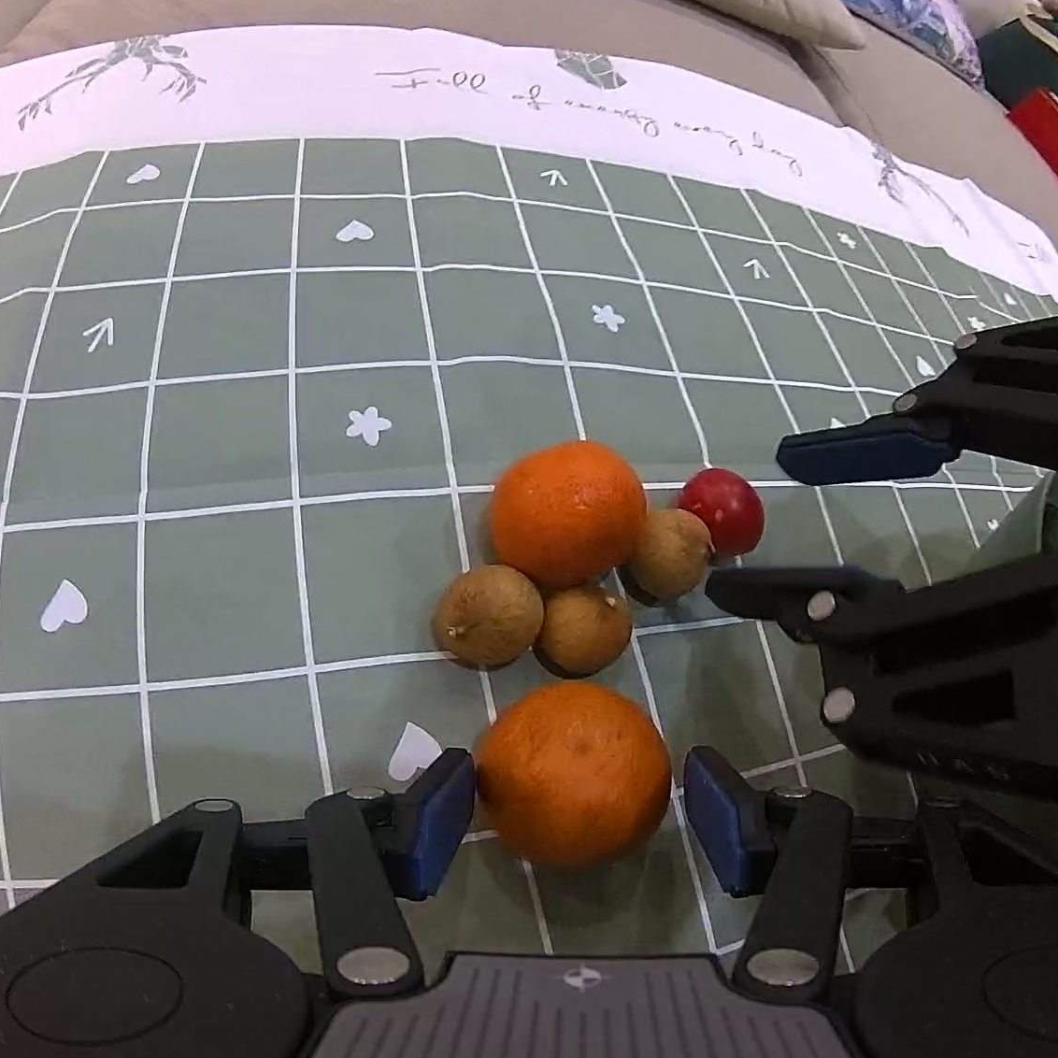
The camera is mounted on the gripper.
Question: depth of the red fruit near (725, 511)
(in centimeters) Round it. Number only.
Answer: 21

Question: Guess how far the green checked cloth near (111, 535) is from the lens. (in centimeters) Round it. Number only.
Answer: 16

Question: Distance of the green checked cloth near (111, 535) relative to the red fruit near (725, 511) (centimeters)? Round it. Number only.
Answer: 18

